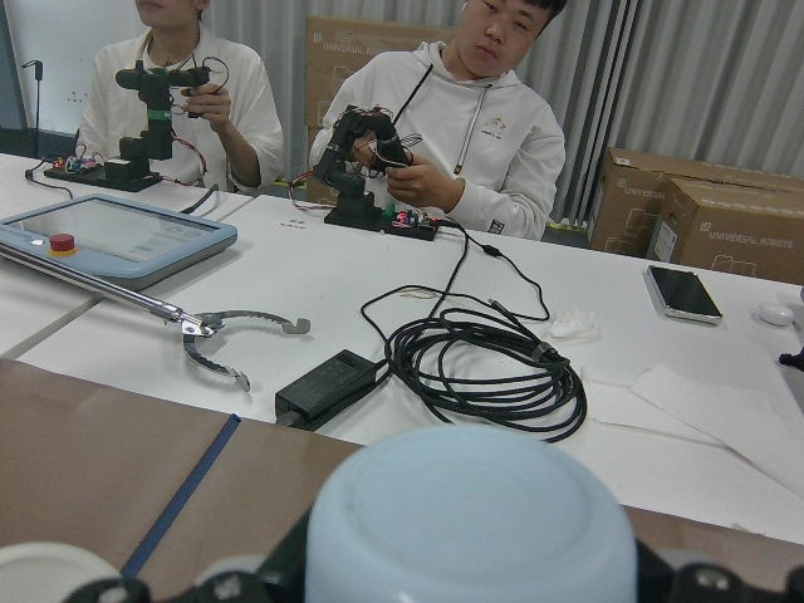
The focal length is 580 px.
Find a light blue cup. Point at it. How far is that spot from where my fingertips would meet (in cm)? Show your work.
Where the fingertips would meet: at (447, 511), depth ≈ 16.0 cm
Light blue cup: at (445, 514), depth ≈ 12.3 cm
Forward = object depth - fingertip depth = 12.3 - 16.0 = -3.7 cm
Right of the fingertips ≈ -0.3 cm
Down from the fingertips ≈ -1.3 cm
Total distance = √(forward² + right² + down²) = √((-3.7)² + (-0.3)² + (-1.3)²) = 3.9 cm
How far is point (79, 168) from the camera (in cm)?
111.3
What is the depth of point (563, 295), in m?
0.867
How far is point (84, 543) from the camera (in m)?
0.346
